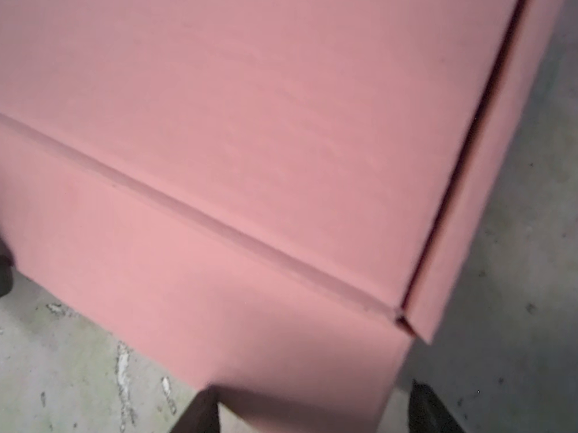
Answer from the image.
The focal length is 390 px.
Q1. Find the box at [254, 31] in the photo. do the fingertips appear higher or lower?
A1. Lower

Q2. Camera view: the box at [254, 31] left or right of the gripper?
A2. Left

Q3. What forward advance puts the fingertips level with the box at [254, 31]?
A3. 1.3 inches

